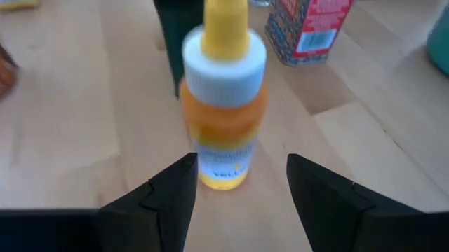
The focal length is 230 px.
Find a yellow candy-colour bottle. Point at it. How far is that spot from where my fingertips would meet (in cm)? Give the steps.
Where the fingertips would meet: at (245, 163), depth ≈ 10.9 cm
Yellow candy-colour bottle: at (223, 89), depth ≈ 7.2 cm
Forward = object depth − fingertip depth = 7.2 − 10.9 = -3.7 cm
Right of the fingertips ≈ -1.0 cm
Down from the fingertips ≈ -3.0 cm
Straight-line distance = √(forward² + right² + down²) = √((-3.7)² + (-1.0)² + (-3.0)²) = 4.9 cm
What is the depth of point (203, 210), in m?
0.135
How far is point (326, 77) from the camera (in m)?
0.197
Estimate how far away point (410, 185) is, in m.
0.144
